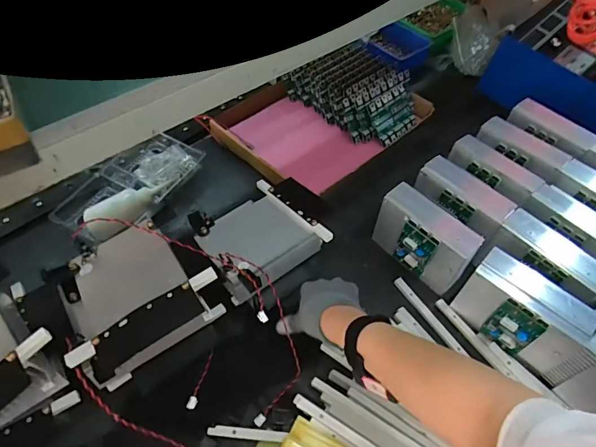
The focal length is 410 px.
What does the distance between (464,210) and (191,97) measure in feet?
1.538

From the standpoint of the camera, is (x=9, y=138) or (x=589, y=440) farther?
(x=9, y=138)

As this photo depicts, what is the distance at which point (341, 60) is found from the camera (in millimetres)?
950

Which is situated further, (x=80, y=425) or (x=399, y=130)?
(x=399, y=130)

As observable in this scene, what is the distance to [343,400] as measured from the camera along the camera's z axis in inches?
21.98

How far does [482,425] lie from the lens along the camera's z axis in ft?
1.089

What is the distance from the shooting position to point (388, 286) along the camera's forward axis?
0.711 metres

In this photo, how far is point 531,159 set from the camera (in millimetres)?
753

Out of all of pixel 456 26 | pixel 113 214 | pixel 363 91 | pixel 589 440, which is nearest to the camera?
pixel 589 440

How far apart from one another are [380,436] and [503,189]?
45.9cm

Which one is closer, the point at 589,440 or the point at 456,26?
the point at 589,440

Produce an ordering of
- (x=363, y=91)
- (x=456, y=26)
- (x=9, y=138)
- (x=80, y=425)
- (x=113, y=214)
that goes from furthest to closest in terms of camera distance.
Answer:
(x=456, y=26), (x=363, y=91), (x=113, y=214), (x=80, y=425), (x=9, y=138)

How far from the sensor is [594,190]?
71.9 cm

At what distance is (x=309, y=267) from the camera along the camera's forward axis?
2.306 ft

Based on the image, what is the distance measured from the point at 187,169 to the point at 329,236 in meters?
0.339

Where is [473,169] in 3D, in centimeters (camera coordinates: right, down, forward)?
(31.7, -9.7, 74.0)

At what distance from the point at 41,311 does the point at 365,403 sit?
1.449 ft

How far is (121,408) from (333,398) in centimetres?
27.9

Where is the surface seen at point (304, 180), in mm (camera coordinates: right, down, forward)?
(13, -84, 806)

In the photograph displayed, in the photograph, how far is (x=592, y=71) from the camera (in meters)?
0.898

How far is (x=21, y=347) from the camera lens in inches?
16.40

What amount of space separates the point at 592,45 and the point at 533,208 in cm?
46.4

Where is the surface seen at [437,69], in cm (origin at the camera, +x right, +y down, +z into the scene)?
(37.5, -41.3, 110.3)
